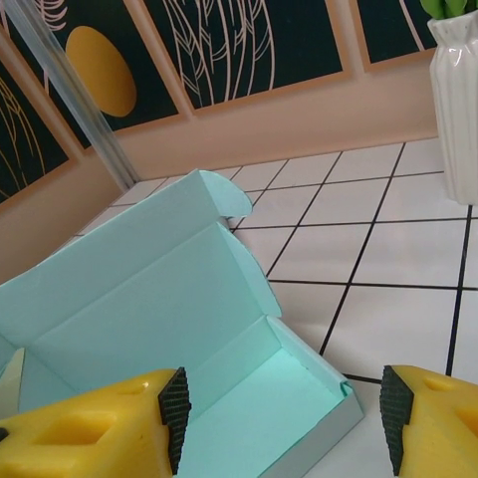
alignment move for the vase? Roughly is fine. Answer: 162 mm right, 49 mm up
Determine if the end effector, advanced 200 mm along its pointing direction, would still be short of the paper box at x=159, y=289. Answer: No
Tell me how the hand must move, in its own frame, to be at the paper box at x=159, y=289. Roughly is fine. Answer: 80 mm left, 73 mm down, 154 mm forward
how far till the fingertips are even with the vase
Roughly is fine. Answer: 297 mm
